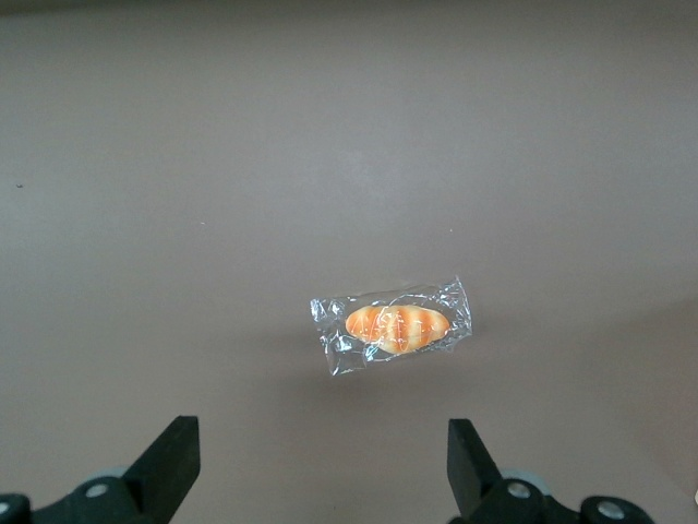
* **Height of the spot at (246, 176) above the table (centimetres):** 0.0
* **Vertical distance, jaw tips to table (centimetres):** 39.9
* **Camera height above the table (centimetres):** 55.8
